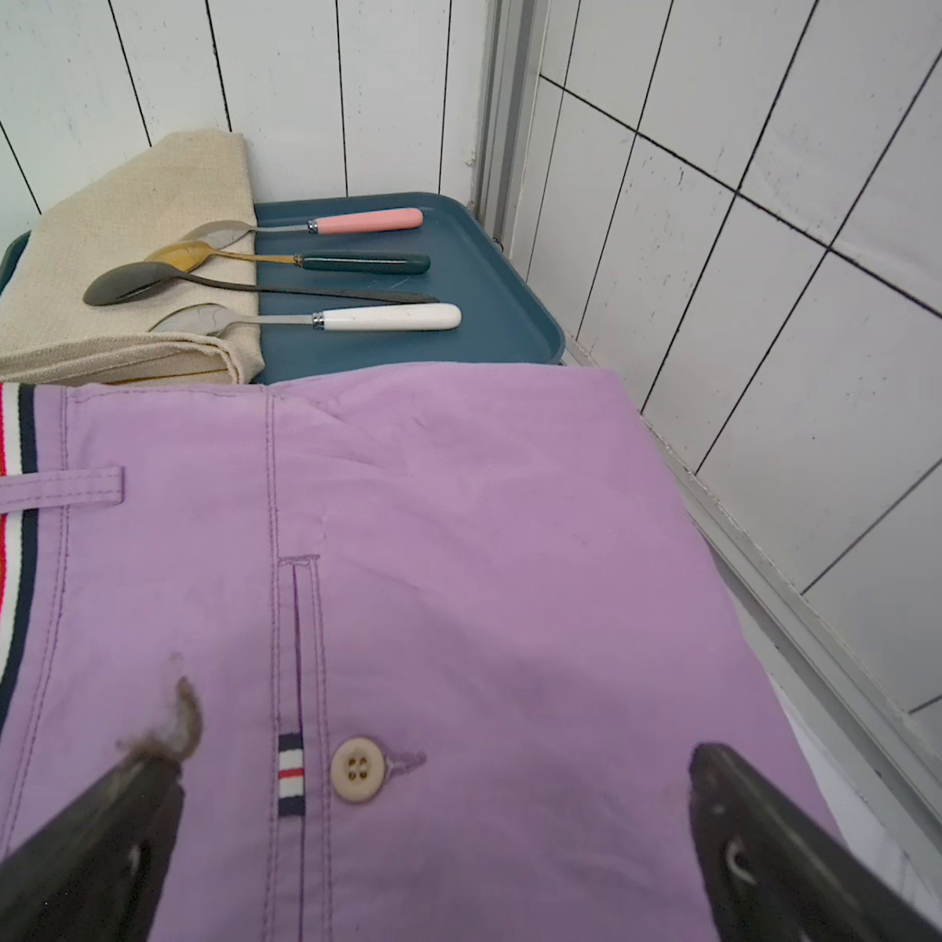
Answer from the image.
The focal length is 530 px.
tool tip to the cream cloth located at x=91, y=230, distance please
Answer in a sentence.
The cream cloth is 396mm away.
how should u move the fingers to reach the dark blue tray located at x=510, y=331 (side, height, depth)
Tell me briefly.
44mm right, 8mm up and 293mm forward in the hand's frame.
